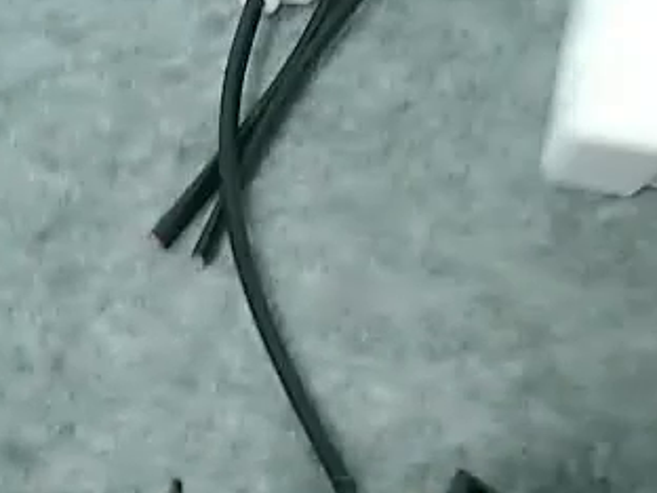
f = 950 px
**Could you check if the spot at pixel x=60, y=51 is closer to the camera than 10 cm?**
no

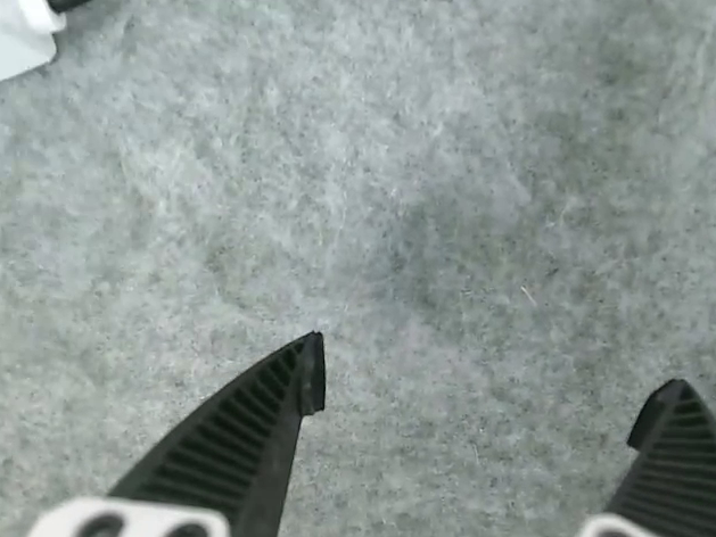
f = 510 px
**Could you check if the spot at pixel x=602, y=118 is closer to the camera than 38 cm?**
yes

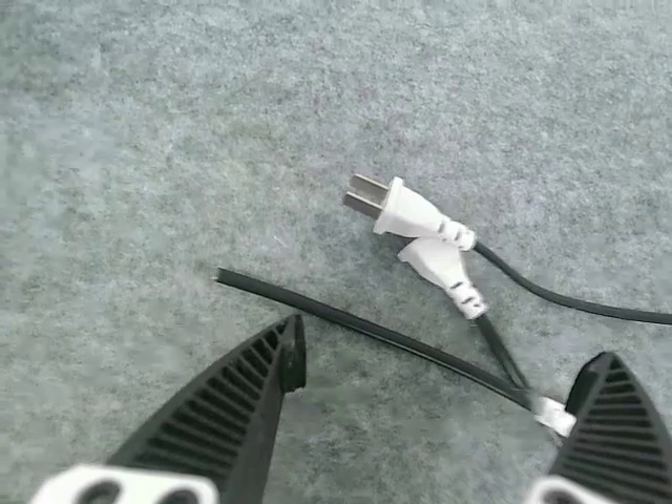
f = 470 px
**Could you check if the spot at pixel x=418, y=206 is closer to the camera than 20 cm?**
yes

